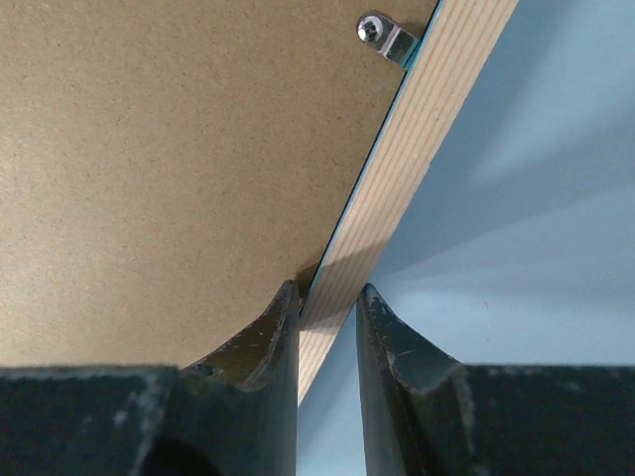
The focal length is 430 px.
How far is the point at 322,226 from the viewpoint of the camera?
144 mm

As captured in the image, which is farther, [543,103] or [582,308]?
[582,308]

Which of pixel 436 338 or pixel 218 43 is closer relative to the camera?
pixel 218 43

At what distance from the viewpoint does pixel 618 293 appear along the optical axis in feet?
0.465

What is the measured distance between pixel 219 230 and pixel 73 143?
0.177 feet

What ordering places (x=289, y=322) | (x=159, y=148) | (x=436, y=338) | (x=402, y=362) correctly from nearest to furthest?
(x=402, y=362)
(x=289, y=322)
(x=159, y=148)
(x=436, y=338)

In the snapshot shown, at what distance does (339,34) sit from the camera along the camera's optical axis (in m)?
0.118

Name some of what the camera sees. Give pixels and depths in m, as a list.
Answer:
- small clip [382,38]: 0.116 m
- backing board [106,159]: 0.141 m

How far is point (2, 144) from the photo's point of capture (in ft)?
0.467

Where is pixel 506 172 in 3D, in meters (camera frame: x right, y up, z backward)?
(0.058, 0.020, -0.128)

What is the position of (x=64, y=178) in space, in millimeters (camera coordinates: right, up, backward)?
(-85, 20, -146)

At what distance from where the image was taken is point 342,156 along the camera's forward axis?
13.3cm

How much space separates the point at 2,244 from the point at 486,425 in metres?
0.183

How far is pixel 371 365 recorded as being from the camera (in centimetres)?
7.6

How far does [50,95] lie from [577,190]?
16.5cm

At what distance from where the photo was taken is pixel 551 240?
13.7 centimetres

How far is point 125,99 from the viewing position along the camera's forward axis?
0.132 metres

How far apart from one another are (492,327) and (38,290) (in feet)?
0.575
